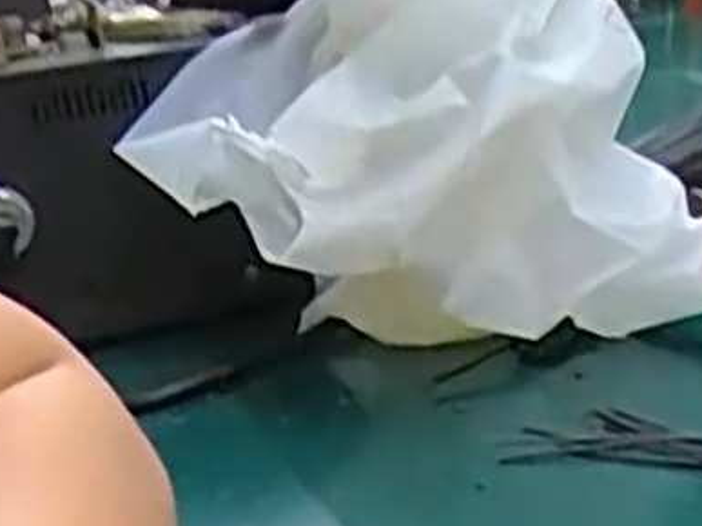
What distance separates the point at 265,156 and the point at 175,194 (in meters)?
0.048

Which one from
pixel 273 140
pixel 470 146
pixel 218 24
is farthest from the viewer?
pixel 218 24

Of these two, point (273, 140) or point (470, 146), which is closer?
point (470, 146)

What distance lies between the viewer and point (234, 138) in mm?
560

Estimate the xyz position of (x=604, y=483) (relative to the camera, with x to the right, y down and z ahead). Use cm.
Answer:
(8.6, 7.5, 44.5)

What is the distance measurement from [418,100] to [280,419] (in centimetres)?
13.8

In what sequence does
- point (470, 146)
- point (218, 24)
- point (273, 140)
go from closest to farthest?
point (470, 146) < point (273, 140) < point (218, 24)

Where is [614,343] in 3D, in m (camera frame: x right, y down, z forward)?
(0.112, 0.034, 0.562)

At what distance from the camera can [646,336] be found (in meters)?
0.558

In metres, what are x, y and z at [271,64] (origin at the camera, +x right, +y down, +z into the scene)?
(-0.036, -0.091, 0.625)

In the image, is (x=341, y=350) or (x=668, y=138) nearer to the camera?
(x=341, y=350)

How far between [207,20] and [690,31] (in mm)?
828

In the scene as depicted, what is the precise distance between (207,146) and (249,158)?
2.3cm

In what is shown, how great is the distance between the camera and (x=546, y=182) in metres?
0.528

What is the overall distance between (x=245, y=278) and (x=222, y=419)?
0.411 ft

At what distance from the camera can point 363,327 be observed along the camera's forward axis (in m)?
0.601

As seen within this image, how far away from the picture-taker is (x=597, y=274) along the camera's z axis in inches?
20.75

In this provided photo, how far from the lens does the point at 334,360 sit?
0.586 metres

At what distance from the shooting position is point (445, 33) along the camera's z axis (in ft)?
1.726

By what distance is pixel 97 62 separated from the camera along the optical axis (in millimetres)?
605

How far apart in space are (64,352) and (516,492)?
181 mm

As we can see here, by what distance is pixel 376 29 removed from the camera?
0.549 m

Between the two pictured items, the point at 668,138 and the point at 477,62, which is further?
the point at 668,138
